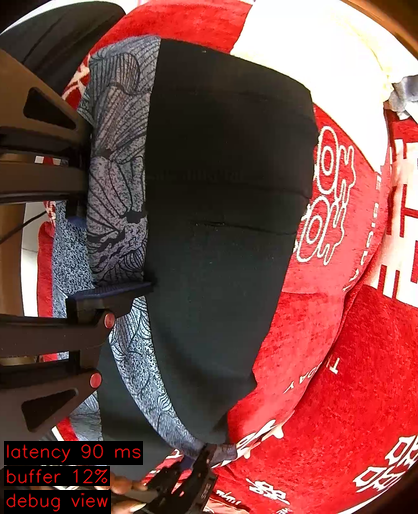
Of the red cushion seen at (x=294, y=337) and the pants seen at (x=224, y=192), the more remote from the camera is the red cushion.
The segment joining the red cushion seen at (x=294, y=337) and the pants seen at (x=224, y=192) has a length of 0.25 metres.
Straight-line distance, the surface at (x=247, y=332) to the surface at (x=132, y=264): 0.09 metres.
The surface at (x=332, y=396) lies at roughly 0.28 metres from the camera.
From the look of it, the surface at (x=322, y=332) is 0.30 metres from the camera.
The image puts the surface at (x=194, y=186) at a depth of 0.10 metres.
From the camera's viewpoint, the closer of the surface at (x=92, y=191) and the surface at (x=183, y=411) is the surface at (x=92, y=191).
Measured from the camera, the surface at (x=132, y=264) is 0.11 metres away.
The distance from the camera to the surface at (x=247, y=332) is 0.13 metres.
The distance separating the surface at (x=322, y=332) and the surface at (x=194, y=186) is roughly 0.35 metres.
